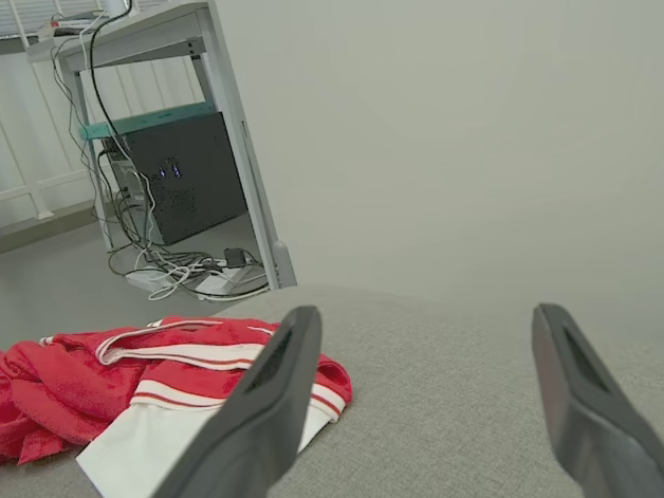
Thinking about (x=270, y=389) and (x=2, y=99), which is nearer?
(x=270, y=389)

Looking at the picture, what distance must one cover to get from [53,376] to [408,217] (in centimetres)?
62.8

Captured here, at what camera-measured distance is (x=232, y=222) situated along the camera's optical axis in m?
2.547

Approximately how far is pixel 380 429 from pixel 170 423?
13.9cm

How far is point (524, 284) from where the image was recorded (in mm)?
782

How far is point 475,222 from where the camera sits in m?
0.811

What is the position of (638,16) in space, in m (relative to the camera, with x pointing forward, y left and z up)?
(0.546, -0.340, 0.262)

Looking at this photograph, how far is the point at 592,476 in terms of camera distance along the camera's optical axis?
68mm

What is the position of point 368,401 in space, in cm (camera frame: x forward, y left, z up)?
(35.5, -2.5, -10.5)

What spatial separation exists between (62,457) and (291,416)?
1.229ft

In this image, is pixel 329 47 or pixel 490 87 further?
pixel 329 47

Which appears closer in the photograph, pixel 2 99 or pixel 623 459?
pixel 623 459

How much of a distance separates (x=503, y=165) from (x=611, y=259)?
7.98 inches

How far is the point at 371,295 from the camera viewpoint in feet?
1.837

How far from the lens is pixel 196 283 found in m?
1.790

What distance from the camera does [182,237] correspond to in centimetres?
236.8

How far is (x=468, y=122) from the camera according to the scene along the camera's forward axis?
2.469ft
